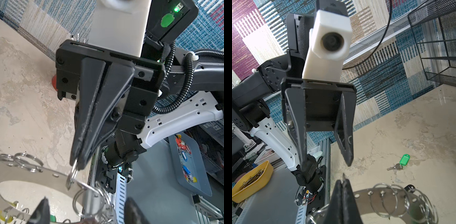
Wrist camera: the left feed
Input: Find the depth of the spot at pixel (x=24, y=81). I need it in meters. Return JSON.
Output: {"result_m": 0.510}
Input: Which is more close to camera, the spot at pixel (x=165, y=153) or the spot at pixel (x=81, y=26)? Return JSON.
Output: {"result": "spot at pixel (x=81, y=26)"}
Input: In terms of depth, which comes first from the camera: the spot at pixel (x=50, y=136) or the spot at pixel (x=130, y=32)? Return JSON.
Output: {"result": "spot at pixel (x=130, y=32)"}
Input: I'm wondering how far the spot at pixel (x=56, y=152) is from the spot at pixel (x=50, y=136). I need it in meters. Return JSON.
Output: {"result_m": 0.046}
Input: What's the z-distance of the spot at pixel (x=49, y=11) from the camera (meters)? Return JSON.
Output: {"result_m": 0.610}
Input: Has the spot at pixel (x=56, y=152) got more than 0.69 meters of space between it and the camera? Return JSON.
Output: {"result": false}
